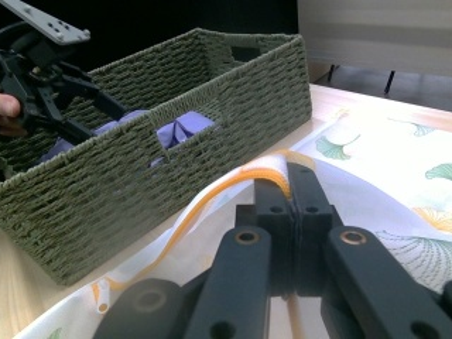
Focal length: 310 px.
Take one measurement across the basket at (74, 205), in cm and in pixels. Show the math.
True size ≈ 37.4 cm
Opposite edges: (2, 228), (278, 34)
Apparent size = √((278 - 2)² + (228 - 34)²) = 337 px
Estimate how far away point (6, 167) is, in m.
0.407
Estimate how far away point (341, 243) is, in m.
0.068
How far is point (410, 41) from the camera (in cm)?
120.1
